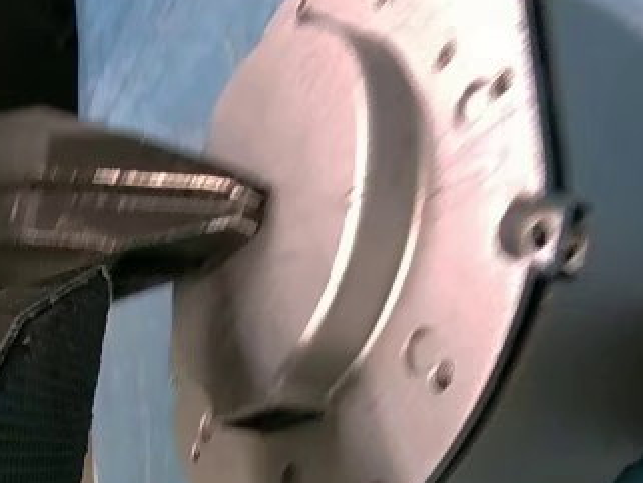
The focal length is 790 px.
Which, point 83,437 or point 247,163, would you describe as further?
point 247,163

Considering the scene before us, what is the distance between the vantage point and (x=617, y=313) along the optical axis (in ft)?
0.27

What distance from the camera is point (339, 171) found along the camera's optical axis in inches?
3.87

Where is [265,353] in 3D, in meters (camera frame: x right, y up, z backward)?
(-0.007, -0.015, -0.104)

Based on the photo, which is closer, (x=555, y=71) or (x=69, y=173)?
(x=555, y=71)

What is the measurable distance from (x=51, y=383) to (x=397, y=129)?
1.92 inches

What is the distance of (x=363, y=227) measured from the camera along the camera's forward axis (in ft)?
0.31

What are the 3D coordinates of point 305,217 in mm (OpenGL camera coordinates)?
(-2, 3, -102)

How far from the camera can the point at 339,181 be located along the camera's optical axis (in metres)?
0.10

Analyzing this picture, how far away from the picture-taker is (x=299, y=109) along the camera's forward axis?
110 millimetres

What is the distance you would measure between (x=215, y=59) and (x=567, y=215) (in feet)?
0.59

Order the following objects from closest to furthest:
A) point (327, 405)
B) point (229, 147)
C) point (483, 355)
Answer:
point (483, 355), point (327, 405), point (229, 147)

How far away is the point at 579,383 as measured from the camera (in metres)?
0.08

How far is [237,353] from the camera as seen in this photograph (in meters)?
0.11

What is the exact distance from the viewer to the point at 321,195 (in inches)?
3.94

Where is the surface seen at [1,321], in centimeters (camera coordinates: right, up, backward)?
(-3.1, -0.8, -7.5)

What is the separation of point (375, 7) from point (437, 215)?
1.48 inches

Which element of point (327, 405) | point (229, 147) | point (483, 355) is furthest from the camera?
point (229, 147)

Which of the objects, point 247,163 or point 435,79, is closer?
point 435,79

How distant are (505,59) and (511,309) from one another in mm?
27

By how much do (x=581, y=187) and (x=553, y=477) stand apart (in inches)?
1.35

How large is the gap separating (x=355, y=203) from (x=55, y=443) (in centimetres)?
4.2

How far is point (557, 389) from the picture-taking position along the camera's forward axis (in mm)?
82
